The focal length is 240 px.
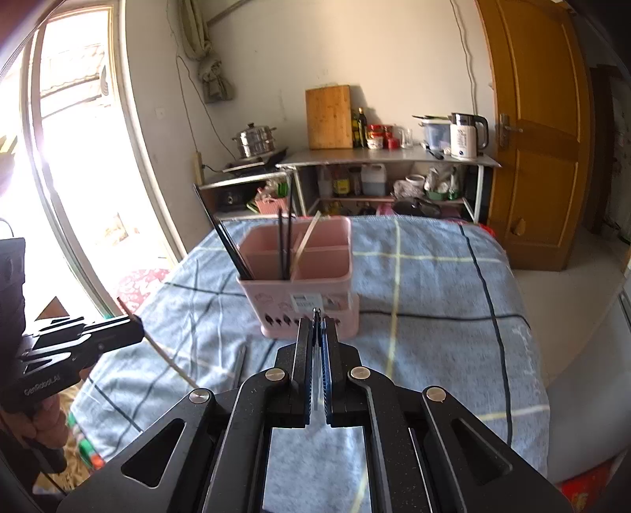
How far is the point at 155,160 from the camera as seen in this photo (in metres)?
1.149

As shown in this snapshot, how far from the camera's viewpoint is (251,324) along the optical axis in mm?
381

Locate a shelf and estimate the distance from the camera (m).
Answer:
[387,158], 1.104 m

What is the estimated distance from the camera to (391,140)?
1297 millimetres

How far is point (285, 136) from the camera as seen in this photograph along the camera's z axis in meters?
1.590

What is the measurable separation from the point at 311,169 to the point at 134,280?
2.014 m

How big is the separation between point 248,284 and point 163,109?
1537 millimetres

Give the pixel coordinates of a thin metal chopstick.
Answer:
[316, 316]

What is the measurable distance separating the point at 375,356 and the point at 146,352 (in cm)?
40.2

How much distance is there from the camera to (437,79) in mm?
1034

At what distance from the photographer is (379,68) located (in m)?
1.117

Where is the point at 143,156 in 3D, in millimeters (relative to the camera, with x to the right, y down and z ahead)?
(-1031, -658, 1095)

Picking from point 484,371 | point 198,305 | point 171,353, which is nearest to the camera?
point 484,371

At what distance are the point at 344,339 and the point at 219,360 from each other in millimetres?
189

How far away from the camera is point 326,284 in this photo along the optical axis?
0.279 metres

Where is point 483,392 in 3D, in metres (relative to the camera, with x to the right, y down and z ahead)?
(0.205, 0.153, 0.210)

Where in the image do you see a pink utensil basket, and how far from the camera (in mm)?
[304,284], 284 mm

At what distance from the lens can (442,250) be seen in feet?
1.477

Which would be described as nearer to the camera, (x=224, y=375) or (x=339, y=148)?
(x=224, y=375)

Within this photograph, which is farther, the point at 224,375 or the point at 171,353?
the point at 171,353
